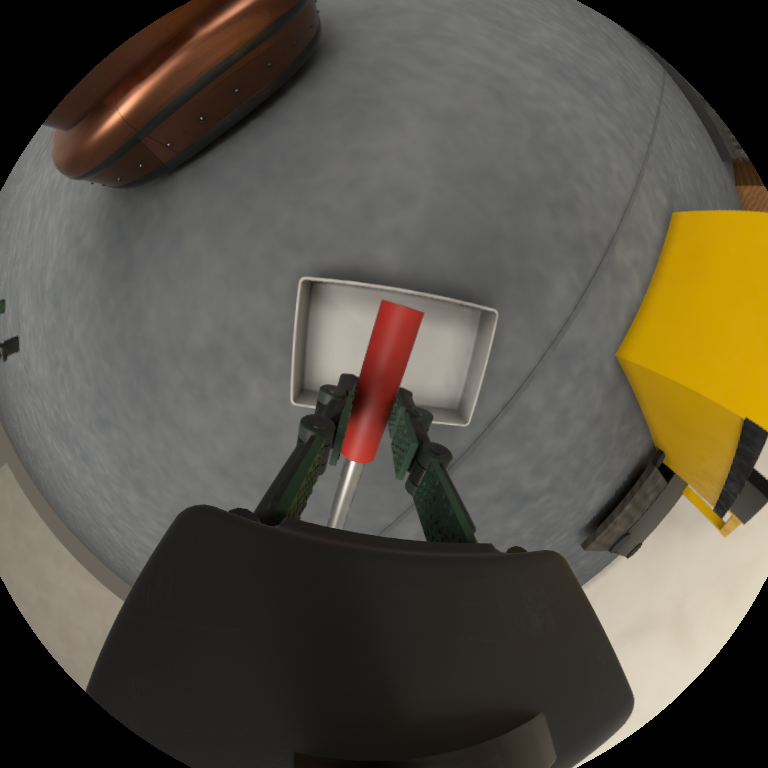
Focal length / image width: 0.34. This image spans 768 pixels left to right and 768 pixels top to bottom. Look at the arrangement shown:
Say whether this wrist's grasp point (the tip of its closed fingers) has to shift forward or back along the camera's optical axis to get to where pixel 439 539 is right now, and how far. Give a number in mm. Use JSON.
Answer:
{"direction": "back", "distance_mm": 87}

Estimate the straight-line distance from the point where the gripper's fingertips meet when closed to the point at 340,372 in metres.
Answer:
0.194

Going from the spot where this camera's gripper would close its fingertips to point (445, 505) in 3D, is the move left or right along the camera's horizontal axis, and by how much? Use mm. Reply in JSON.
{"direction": "right", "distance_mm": 30}

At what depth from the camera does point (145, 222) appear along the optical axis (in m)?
0.246

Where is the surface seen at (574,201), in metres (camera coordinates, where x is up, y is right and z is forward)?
(0.301, 0.315, 0.268)

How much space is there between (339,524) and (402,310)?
0.622 ft

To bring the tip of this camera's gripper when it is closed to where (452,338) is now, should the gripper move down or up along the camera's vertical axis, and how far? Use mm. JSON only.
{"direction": "up", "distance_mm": 79}

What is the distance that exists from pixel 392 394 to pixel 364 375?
0.021 meters

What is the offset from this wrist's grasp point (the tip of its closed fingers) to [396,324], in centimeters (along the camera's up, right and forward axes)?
(5.0, 1.5, -2.4)

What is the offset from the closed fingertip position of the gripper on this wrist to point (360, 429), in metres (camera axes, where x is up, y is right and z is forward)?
(-0.014, -0.008, -0.001)

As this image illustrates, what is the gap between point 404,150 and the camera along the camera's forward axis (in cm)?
25.0

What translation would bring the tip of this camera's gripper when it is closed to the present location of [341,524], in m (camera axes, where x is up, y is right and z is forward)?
(-0.113, -0.032, 0.042)

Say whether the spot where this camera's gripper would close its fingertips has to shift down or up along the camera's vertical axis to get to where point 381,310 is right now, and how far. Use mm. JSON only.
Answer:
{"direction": "up", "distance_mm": 60}

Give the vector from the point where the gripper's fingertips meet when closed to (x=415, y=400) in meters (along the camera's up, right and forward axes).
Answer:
(-0.008, 0.053, 0.203)

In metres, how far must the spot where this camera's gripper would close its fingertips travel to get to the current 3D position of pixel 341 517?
0.112

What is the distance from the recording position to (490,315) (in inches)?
11.90

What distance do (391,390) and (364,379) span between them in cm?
1.8

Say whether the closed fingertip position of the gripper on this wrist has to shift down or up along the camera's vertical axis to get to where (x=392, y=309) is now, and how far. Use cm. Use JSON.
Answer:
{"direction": "up", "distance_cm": 5.9}

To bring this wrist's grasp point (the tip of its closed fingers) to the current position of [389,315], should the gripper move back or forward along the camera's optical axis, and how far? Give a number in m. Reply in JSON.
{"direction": "back", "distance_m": 0.025}

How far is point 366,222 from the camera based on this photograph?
0.288 metres
